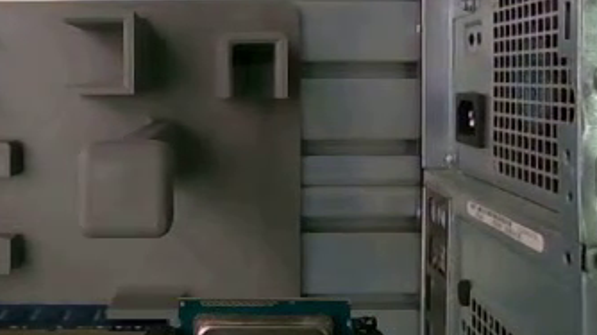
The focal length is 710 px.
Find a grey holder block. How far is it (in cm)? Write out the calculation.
Pixel: (252, 63)
Endpoints: (217, 66), (288, 66)
Apparent span = 288 - 217 = 71 px
Actual span: about 3.3 cm
Distance = focal length * actual span / apparent span = 710 * 3.3 / 71 = 33.0 cm
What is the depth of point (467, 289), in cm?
28.5
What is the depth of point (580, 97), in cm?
19.3
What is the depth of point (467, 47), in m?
0.334
